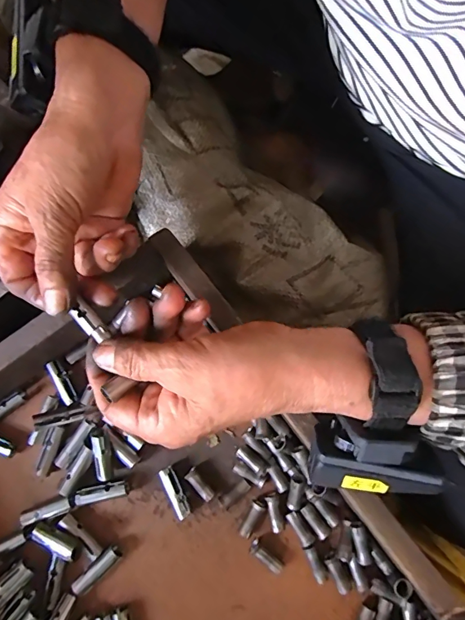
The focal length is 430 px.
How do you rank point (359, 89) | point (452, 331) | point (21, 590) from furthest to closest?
point (359, 89), point (21, 590), point (452, 331)

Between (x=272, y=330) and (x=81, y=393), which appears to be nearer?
(x=272, y=330)

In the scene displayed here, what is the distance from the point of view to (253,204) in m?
0.355

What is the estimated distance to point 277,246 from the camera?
1.172 feet

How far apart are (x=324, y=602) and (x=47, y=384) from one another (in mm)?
262

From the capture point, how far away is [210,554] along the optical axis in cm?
31.3

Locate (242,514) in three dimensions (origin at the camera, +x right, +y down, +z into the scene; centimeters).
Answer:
(0.8, 14.9, 31.4)

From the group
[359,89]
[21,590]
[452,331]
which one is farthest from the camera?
[359,89]

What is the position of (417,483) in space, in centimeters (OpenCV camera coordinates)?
(10.0, 9.4, 23.5)

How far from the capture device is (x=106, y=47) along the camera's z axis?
236 mm

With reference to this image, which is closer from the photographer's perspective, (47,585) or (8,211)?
(8,211)

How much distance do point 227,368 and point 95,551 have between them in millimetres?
192

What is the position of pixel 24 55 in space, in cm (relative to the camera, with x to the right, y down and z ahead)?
(-12.4, -15.1, 25.1)

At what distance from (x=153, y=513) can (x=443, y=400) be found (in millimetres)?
218

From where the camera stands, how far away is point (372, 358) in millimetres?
218

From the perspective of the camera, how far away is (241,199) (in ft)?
1.149

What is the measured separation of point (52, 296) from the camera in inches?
9.55

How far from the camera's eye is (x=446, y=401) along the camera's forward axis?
0.220 meters

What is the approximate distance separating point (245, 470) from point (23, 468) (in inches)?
6.59

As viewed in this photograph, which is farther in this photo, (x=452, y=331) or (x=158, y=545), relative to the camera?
(x=158, y=545)

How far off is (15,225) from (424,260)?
328 millimetres

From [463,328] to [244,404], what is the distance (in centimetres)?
12.8

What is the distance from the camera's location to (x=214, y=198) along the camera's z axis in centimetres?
34.7
